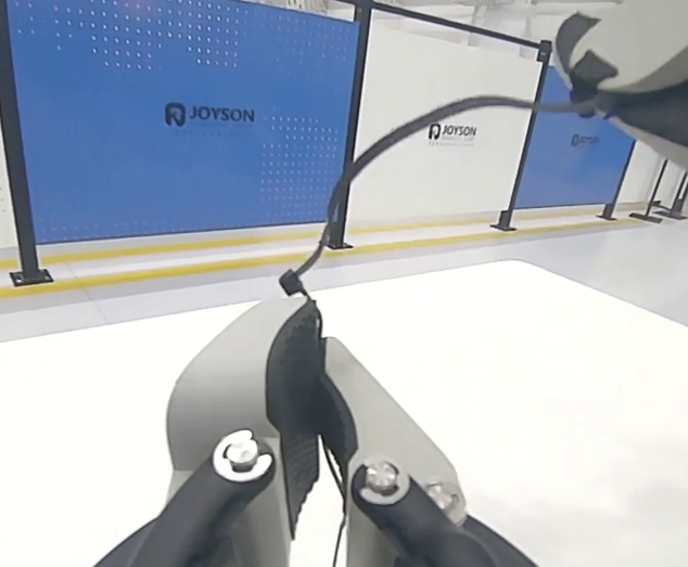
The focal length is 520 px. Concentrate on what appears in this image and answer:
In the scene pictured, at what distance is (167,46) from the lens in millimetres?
1996

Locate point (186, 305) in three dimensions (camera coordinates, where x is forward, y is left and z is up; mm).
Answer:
(1938, 596, -80)

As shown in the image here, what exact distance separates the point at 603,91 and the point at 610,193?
4425 millimetres

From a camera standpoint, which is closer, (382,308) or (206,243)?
(382,308)

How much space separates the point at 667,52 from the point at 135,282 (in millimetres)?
2133

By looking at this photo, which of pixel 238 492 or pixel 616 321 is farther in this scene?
pixel 616 321

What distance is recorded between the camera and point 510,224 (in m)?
3.64

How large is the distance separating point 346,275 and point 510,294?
6.022 feet

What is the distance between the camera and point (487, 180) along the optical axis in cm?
332.6

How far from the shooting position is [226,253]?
246.5 centimetres

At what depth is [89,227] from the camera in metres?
2.04

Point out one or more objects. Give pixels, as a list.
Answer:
- zip tie (400, 133)

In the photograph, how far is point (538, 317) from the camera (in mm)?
594

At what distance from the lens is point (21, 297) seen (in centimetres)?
179.6

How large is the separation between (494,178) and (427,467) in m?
3.45

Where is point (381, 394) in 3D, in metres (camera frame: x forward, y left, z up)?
(0.111, -0.008, -0.024)

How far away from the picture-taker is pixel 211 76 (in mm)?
2133

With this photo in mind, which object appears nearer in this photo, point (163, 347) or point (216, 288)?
point (163, 347)
